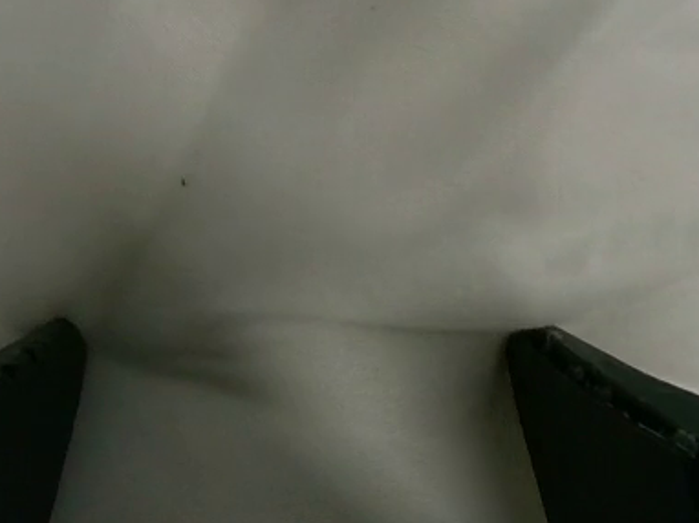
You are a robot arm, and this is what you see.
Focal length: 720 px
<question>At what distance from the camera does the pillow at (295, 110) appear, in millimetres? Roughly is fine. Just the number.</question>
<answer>138</answer>
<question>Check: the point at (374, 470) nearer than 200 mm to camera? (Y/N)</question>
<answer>Y.</answer>
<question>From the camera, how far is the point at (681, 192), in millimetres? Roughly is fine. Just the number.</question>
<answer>147</answer>
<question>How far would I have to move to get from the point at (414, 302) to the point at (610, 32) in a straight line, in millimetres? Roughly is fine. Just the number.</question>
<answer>66</answer>
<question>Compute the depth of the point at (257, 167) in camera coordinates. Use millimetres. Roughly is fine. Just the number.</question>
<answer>138</answer>
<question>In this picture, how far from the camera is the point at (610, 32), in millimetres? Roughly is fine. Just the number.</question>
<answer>144</answer>
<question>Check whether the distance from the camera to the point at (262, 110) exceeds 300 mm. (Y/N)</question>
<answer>N.</answer>
